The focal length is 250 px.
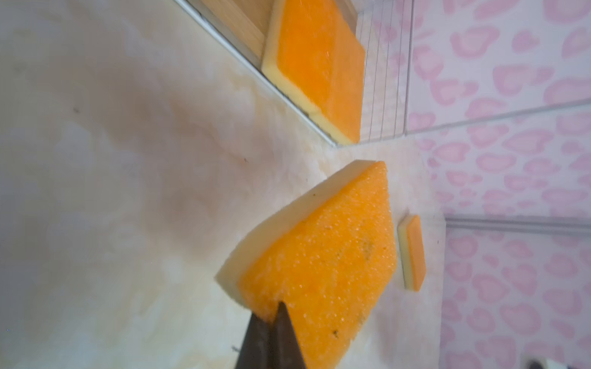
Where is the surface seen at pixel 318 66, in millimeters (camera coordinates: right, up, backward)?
(20, 101, -229)

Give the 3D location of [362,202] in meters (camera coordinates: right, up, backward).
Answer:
(0.034, -0.009, -0.139)

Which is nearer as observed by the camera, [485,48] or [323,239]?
[323,239]

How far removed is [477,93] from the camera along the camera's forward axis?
1.727ft

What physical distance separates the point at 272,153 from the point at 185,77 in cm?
9.3

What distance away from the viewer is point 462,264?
0.81 metres

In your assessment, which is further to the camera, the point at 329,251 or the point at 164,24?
the point at 164,24

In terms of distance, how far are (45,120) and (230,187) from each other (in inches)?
4.32

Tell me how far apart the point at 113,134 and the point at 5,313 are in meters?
0.08

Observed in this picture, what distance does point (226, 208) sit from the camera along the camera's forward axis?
182mm

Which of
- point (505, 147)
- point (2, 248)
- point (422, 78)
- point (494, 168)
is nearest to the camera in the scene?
point (2, 248)

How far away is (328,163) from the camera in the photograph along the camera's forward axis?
300 mm

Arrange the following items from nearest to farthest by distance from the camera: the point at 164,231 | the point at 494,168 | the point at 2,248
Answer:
the point at 2,248 → the point at 164,231 → the point at 494,168

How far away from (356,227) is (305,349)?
0.187 ft

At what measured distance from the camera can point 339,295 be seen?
12.1 centimetres

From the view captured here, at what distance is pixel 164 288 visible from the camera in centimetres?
14.4

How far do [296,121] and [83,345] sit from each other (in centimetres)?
21.8

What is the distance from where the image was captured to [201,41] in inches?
6.62

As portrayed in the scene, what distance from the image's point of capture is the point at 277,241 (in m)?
0.09

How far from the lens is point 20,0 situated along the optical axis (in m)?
0.10

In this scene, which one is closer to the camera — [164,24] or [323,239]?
[323,239]

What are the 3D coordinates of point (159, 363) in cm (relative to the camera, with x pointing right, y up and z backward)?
(-7.9, -9.7, -14.2)

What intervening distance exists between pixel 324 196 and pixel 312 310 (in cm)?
4.4
